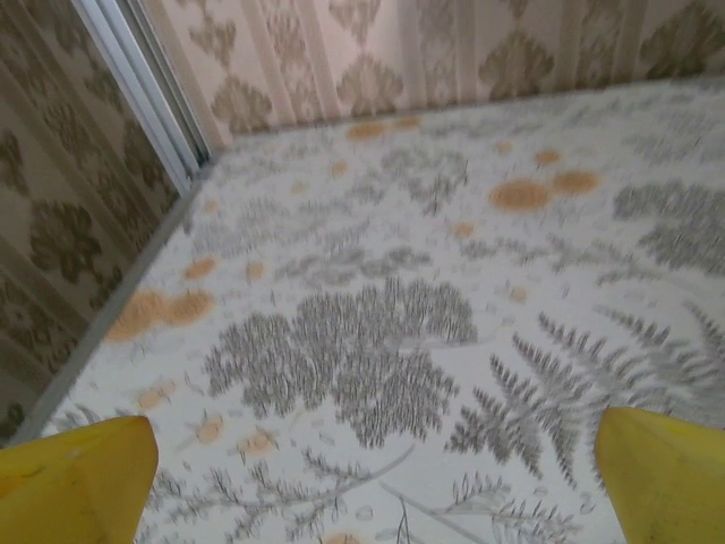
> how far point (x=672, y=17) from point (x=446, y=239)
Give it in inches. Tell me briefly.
Point (x=446, y=239) lies at a distance from point (x=672, y=17) of about 11.7 inches.
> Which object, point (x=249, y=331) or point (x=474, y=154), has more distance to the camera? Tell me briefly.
Out of point (x=249, y=331) and point (x=474, y=154), the one further from the camera is point (x=474, y=154).
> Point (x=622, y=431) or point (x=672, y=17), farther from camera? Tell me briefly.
Ranking point (x=622, y=431) and point (x=672, y=17) by depth, the farther comes out as point (x=672, y=17).
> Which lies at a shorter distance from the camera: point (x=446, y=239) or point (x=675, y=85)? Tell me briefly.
Of point (x=446, y=239) and point (x=675, y=85), the camera is closer to point (x=446, y=239).
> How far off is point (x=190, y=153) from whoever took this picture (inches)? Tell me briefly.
Point (x=190, y=153) sits 19.2 inches from the camera.
